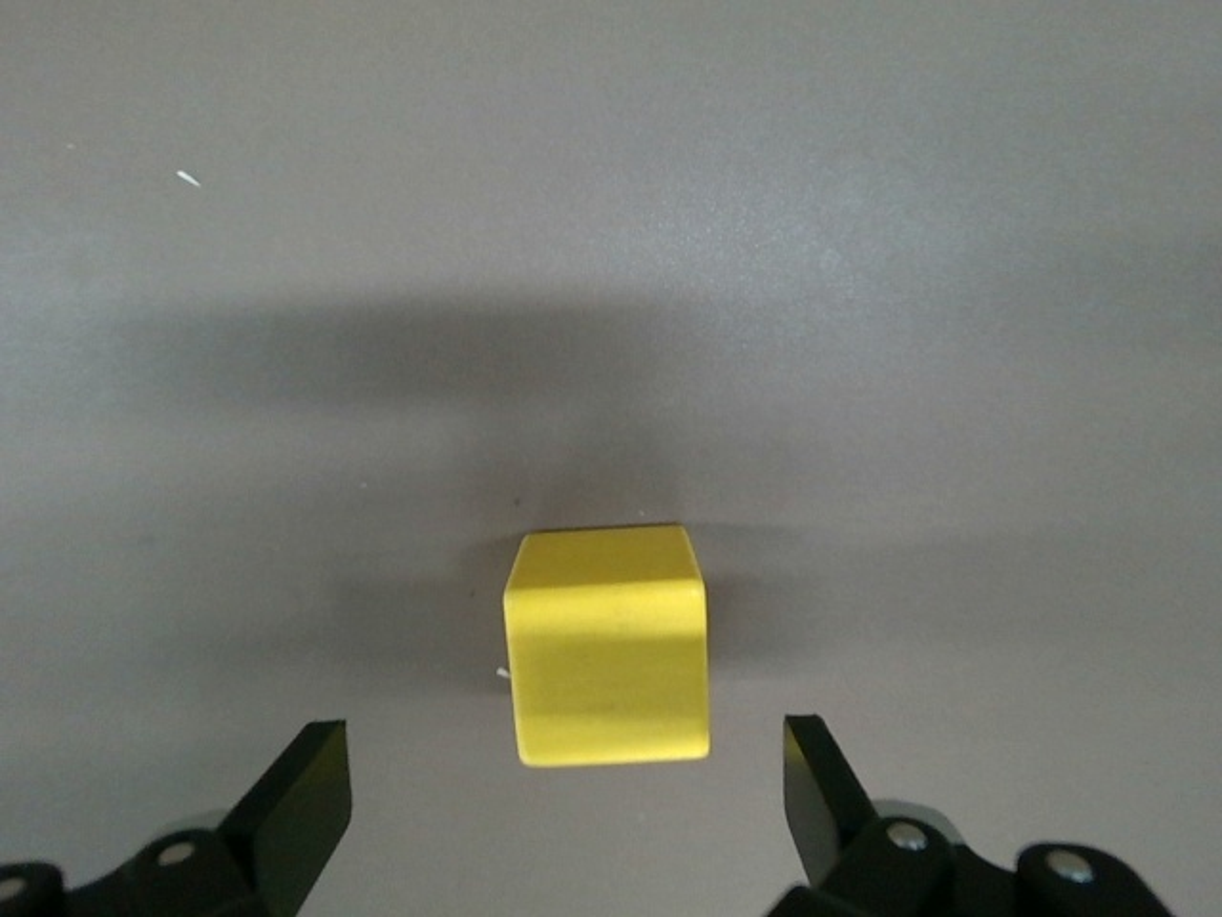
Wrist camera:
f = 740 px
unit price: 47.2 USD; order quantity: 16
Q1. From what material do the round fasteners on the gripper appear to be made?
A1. The round fasteners appear to be made of metal.

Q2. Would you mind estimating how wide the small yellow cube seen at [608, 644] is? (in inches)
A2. 2.0 inches.

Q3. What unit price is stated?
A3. 47.2 USD

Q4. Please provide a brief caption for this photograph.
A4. Yellow block before an open gripper

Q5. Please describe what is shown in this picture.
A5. A yellow block with rounded edges rests on a plain grey surface, with the two black jaws of an open gripper visible at the bottom of the frame.

